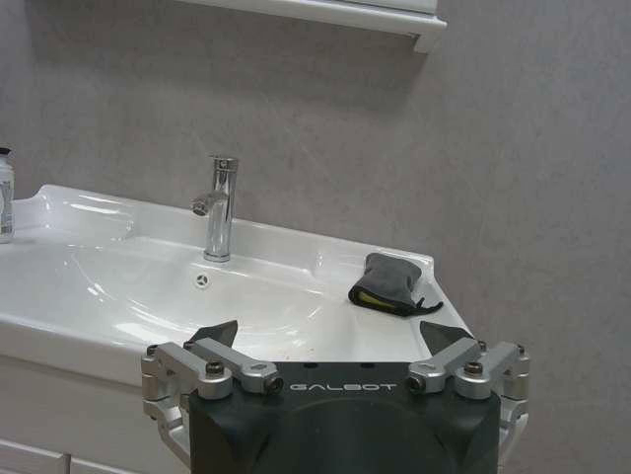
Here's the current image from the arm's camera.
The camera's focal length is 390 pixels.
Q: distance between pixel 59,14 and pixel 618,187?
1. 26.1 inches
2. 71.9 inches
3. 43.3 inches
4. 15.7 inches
3.
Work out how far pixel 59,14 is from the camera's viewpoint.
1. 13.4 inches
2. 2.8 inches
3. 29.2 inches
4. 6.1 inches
3.
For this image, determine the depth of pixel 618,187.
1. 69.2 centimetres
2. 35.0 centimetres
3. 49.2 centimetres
1.
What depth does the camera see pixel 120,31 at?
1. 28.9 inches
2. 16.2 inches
1.
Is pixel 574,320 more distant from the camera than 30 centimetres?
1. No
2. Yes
2.
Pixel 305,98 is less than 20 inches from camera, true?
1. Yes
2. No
2.
